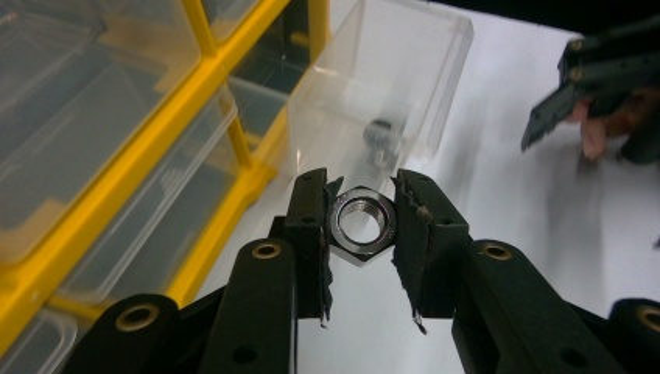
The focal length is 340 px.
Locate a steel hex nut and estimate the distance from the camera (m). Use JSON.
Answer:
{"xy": [361, 225], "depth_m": 0.252}

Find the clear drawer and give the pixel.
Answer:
(389, 86)

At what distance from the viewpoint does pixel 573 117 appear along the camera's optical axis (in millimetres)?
220

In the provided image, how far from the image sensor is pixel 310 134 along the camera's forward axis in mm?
193

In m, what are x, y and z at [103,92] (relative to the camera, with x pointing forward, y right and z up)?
(0.121, -0.082, 0.034)

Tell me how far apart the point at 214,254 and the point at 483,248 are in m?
0.188

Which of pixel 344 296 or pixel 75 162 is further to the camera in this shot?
pixel 344 296

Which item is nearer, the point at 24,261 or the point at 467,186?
the point at 24,261

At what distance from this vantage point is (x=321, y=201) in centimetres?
8.8

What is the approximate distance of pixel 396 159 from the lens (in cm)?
18.4

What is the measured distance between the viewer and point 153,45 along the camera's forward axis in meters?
0.134

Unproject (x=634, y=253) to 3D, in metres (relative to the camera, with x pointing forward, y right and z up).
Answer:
(0.244, 0.221, -0.048)

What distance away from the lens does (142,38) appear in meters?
0.129

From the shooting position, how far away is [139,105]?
136mm

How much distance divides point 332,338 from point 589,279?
7.22 inches

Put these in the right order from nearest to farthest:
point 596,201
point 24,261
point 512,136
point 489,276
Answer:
1. point 489,276
2. point 24,261
3. point 596,201
4. point 512,136

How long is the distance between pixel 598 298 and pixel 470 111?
17.7cm

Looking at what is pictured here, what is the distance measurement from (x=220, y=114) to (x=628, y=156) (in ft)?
0.995

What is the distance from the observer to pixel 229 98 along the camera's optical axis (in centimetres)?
17.9
